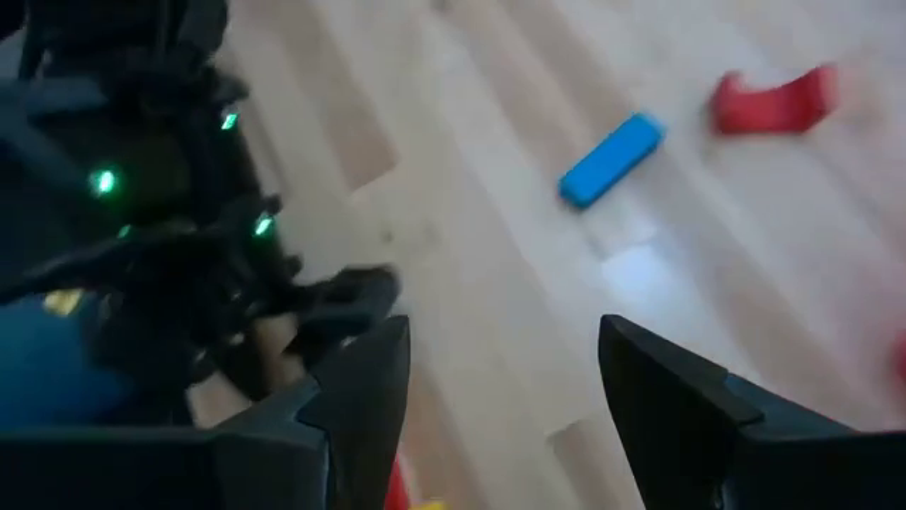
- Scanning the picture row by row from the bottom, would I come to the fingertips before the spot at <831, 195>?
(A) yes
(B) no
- (A) yes
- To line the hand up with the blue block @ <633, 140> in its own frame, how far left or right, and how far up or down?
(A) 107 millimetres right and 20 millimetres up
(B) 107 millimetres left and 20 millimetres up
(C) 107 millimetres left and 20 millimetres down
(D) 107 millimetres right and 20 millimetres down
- (A) 107 millimetres right and 20 millimetres up
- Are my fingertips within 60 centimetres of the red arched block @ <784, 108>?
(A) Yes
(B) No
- (A) Yes
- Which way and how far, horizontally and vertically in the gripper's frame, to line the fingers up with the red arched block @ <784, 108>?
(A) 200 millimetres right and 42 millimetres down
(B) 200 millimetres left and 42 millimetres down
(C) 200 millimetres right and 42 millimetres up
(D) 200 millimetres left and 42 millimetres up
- (C) 200 millimetres right and 42 millimetres up
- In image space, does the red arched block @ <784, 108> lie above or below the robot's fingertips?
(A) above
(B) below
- (A) above
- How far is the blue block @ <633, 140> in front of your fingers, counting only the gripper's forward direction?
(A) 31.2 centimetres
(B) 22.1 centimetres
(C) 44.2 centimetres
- (B) 22.1 centimetres
